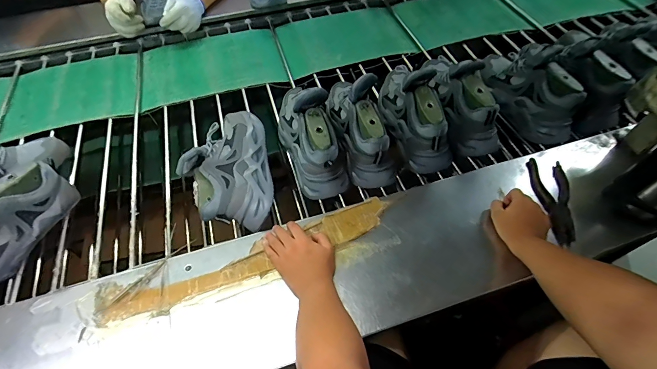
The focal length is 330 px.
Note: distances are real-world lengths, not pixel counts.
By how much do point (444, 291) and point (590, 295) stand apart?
0.719 feet

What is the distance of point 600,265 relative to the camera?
41.8cm

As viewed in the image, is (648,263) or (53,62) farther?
(53,62)

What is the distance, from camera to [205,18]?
3.787ft

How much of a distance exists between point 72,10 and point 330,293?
1694mm

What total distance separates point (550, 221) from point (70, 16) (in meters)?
1.85

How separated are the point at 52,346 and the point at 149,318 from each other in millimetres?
153

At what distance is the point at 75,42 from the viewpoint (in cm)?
110.9

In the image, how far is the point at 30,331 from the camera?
55.6 centimetres

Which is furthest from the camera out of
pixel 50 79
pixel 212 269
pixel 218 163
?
pixel 50 79

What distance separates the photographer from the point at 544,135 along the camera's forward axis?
797mm

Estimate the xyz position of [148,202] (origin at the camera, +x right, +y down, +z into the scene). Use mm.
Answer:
(-692, 71, 1272)

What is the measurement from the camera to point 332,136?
2.237 ft

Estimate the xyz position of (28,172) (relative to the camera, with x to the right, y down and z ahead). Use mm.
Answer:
(-595, -24, 658)

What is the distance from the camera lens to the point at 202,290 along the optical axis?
58.9cm

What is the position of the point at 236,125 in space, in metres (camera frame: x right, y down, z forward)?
(-0.205, -0.131, 0.737)

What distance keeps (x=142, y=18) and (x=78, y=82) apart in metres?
0.28

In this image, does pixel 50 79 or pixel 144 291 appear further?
pixel 50 79

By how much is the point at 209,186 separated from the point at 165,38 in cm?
75.7

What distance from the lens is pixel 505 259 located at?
2.020 feet

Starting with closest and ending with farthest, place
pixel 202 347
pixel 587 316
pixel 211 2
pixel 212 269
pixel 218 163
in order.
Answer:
pixel 587 316, pixel 202 347, pixel 212 269, pixel 218 163, pixel 211 2

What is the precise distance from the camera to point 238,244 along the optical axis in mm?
634
